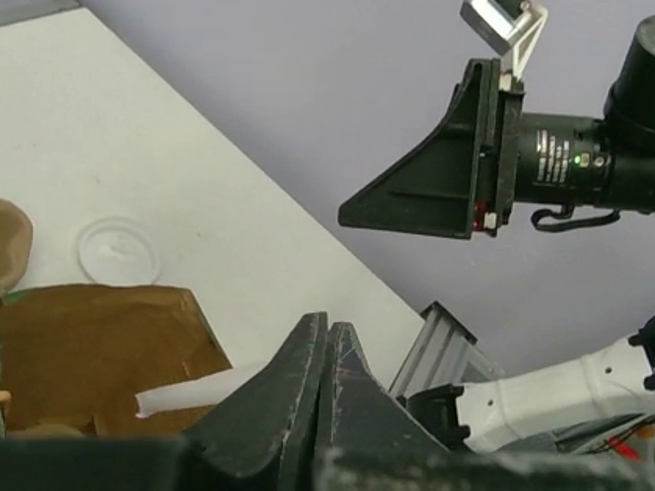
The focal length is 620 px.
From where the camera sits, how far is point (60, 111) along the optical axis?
789 mm

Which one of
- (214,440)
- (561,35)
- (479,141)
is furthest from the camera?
(561,35)

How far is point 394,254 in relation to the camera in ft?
3.139

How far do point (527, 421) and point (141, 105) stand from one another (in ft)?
2.143

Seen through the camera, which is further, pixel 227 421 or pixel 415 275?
pixel 415 275

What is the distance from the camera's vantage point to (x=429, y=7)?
0.765m

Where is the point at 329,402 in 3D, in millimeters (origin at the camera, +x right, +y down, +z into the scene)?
(0, 23, 91)

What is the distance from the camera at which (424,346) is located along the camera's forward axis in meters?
0.904

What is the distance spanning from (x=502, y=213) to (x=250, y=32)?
63.4 cm

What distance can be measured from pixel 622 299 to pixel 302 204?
493mm

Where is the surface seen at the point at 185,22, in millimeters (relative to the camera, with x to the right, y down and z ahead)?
(-209, -328, 918)

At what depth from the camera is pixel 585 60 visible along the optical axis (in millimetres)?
704

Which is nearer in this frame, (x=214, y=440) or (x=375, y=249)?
(x=214, y=440)

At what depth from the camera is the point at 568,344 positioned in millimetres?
907

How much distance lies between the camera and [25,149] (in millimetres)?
726

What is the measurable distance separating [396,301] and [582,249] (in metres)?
0.278

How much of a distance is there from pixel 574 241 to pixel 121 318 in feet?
2.083

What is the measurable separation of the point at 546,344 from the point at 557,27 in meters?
0.466

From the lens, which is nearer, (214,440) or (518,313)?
(214,440)

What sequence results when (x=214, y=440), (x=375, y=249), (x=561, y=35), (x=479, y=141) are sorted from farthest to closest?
1. (x=375, y=249)
2. (x=561, y=35)
3. (x=479, y=141)
4. (x=214, y=440)

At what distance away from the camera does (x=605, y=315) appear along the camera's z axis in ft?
2.816

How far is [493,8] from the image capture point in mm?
365

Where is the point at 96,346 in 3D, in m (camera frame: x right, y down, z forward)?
(-0.160, 0.070, 0.428)
